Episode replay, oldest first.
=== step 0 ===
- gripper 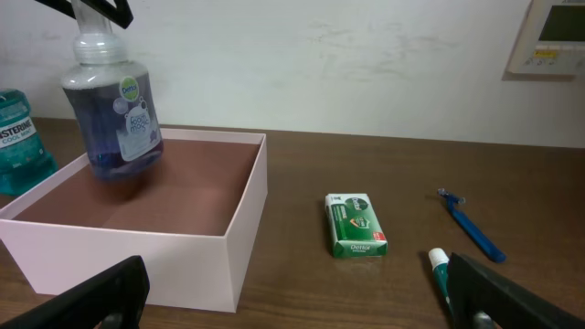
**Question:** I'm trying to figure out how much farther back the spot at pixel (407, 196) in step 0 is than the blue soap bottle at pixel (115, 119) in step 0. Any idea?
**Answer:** 0.165 m

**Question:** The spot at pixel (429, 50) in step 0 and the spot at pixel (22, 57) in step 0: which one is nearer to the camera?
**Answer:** the spot at pixel (429, 50) in step 0

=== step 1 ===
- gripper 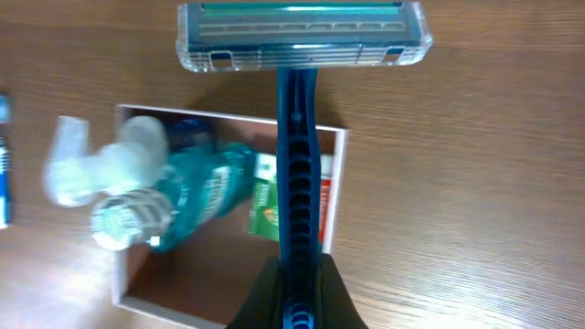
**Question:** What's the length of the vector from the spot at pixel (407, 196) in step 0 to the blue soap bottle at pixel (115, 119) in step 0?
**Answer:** 0.376 m

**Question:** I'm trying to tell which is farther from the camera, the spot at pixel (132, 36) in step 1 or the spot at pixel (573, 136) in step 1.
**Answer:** the spot at pixel (132, 36) in step 1

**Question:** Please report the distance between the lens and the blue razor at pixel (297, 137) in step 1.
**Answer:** 0.073 m

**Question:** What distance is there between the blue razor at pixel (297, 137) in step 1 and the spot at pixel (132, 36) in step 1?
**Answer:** 0.361 m

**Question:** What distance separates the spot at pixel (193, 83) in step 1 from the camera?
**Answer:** 0.335 m

